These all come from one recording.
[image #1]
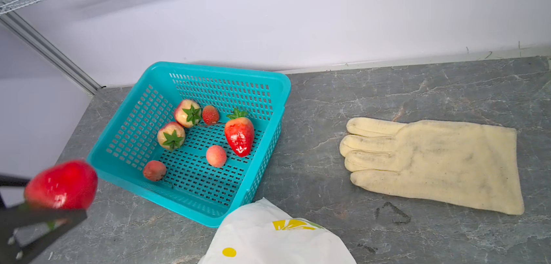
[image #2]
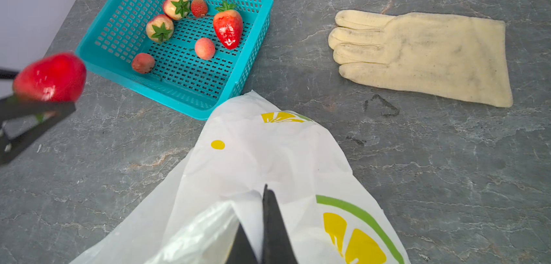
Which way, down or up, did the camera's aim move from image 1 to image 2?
down
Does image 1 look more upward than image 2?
yes
